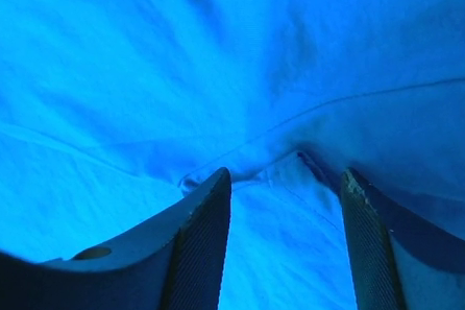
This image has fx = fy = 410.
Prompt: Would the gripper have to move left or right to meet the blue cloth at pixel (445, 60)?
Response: right

